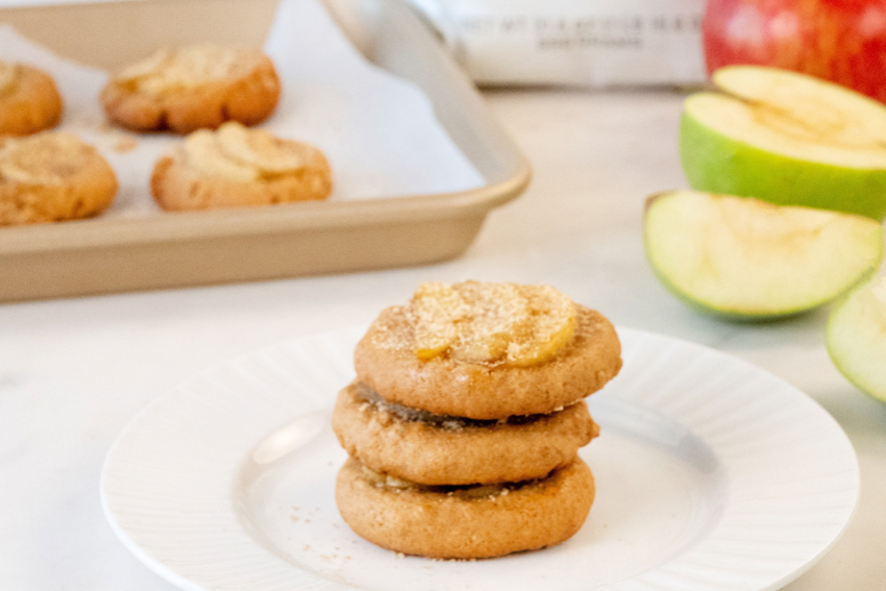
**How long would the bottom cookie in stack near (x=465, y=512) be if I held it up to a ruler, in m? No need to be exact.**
0.06 metres, roughly.

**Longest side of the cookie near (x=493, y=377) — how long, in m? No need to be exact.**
0.07 metres, roughly.

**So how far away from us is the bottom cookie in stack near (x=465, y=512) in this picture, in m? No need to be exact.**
0.37 metres from the camera.

